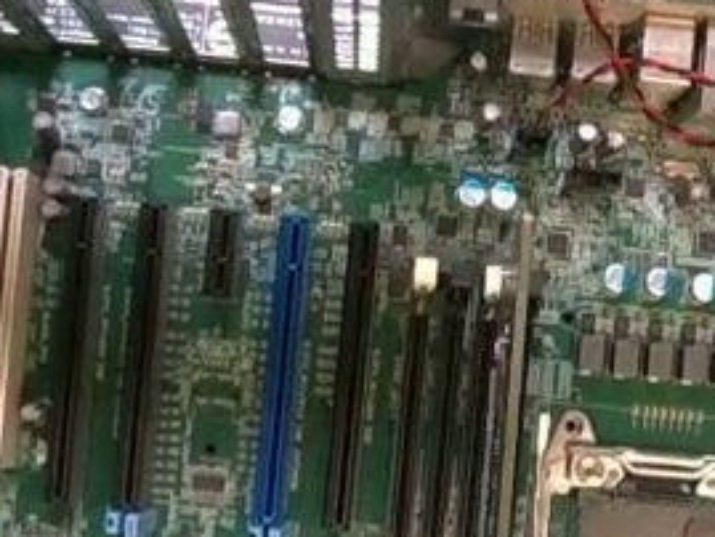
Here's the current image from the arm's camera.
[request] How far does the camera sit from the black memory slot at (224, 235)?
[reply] 0.305 metres
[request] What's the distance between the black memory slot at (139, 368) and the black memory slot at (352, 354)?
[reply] 0.062 metres
